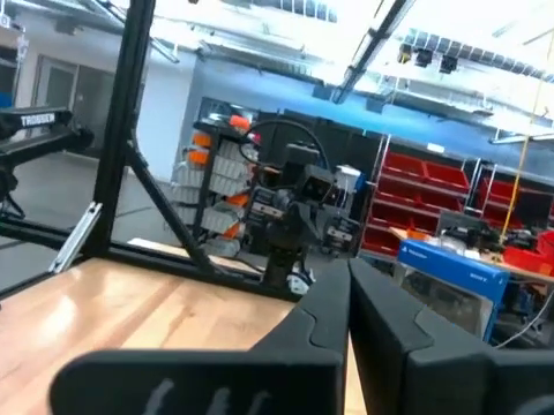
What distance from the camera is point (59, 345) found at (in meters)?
0.456

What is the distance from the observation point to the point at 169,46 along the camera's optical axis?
528.0 cm

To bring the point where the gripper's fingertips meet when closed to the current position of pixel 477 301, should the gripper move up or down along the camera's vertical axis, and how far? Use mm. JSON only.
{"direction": "down", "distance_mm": 125}

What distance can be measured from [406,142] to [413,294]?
4.237 meters

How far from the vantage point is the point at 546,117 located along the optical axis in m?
4.583

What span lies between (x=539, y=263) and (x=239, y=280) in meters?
2.481

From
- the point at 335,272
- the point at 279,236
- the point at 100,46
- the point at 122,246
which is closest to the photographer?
the point at 335,272

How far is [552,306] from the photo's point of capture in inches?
117.63

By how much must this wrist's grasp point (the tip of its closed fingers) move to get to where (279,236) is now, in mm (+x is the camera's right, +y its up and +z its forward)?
(-14, -26, 467)

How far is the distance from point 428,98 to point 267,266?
15.648ft

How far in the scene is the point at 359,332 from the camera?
0.279 feet

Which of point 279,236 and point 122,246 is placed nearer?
point 279,236

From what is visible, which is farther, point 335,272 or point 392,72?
point 392,72

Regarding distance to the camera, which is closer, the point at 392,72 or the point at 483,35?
the point at 483,35

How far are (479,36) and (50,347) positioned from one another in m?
4.613

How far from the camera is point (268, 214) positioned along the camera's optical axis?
1.860ft

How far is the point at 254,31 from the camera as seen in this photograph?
15.495 ft

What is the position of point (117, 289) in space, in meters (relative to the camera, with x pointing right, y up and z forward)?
(-0.262, -0.137, 0.638)

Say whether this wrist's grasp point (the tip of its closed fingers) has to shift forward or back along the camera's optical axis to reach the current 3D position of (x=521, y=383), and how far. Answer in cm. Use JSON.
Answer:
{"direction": "back", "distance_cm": 7.5}

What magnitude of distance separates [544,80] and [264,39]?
132.48 inches

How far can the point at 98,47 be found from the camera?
5.169m

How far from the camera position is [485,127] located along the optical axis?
4.775 m

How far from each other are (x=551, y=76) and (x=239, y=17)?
3714 millimetres

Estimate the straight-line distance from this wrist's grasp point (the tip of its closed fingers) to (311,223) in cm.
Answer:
44.1

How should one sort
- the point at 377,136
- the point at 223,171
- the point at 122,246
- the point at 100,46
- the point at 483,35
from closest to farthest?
the point at 122,246 → the point at 223,171 → the point at 483,35 → the point at 377,136 → the point at 100,46

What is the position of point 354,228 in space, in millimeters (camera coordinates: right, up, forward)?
(129, -35, 605)

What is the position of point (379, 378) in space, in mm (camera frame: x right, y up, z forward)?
(20, -34, 72)
